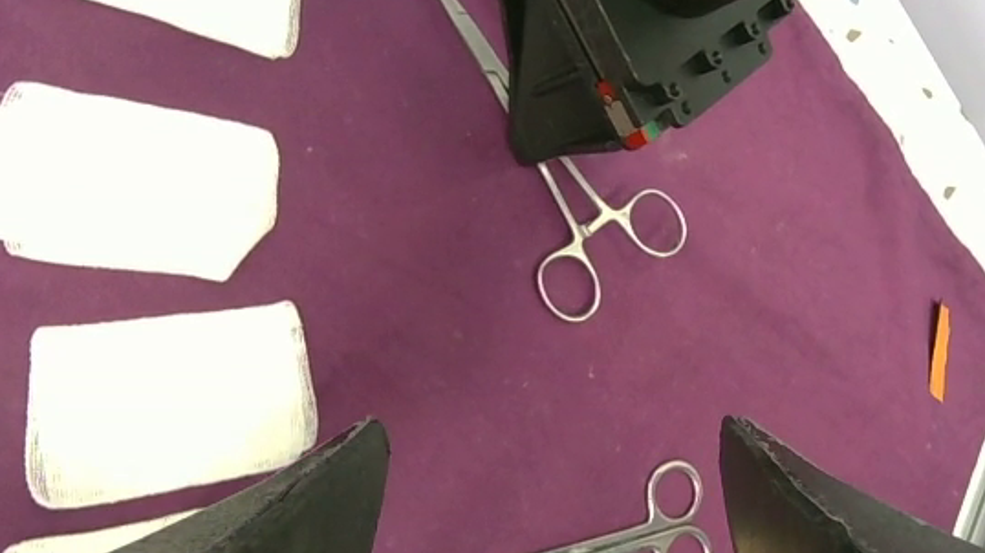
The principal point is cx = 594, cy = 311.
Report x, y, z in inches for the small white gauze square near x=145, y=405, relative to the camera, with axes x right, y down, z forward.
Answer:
[-4.9, 1.0, 7.7]
